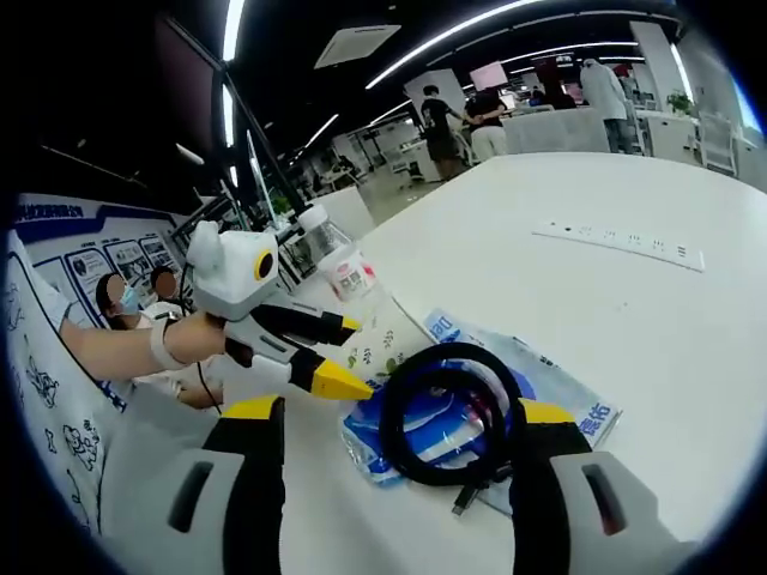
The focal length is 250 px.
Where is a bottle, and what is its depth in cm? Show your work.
Position in the image: (337, 256)
Edge pixels: (306, 211), (362, 295)
Apparent span = sqrt((362 - 306)^2 + (295 - 211)^2) = 101 px
True span: about 11.6 cm
Distance from the camera = focal length * true span / apparent span = 250 * 11.6 / 101 = 28.7 cm
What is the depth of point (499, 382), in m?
0.161
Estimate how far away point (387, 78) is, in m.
3.676
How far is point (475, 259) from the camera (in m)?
0.369
